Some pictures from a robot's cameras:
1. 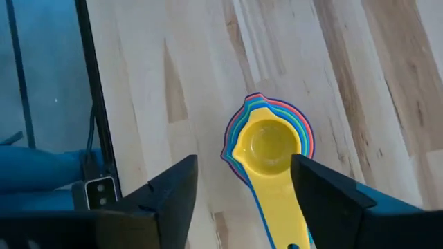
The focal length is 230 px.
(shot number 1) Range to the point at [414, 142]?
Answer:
It's 22.1 centimetres away.
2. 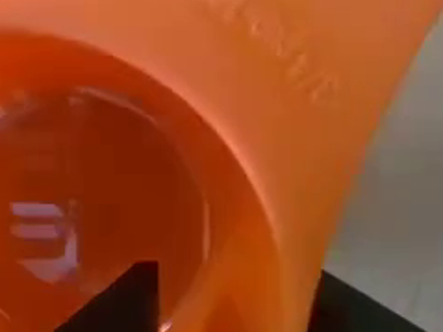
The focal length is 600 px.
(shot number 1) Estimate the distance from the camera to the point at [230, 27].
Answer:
Somewhere near 28.3 centimetres.
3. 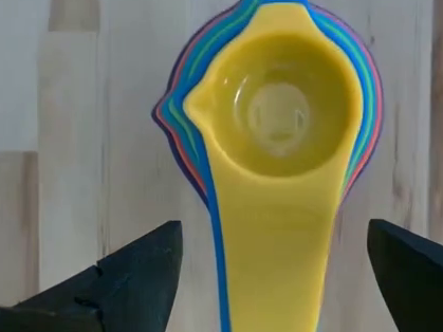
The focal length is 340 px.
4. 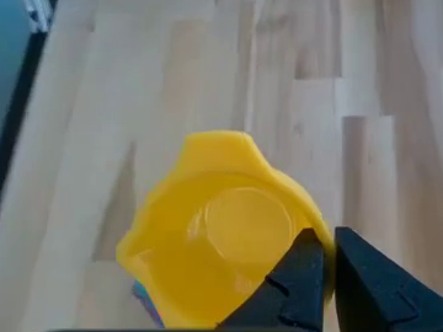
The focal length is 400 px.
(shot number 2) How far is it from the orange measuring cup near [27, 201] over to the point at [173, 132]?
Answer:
roughly 3.3 centimetres
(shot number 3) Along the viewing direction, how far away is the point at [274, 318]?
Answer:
Roughly 12.2 centimetres.
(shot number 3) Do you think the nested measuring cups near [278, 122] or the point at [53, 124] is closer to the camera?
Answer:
The nested measuring cups near [278, 122] is closer to the camera.
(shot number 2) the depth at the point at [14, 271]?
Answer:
Maybe 12.1 centimetres.
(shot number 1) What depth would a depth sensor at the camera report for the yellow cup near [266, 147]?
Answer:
Around 20.3 centimetres.
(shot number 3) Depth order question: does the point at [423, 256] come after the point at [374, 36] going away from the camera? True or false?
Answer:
False
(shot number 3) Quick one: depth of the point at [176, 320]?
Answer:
Maybe 19.7 centimetres.
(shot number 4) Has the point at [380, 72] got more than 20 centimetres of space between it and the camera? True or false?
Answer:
True
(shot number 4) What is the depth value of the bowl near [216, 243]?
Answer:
12.1 centimetres.
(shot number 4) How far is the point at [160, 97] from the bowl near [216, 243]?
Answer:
Just about 30.4 centimetres.
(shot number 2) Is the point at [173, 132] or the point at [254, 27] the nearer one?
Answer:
The point at [254, 27] is the nearer one.
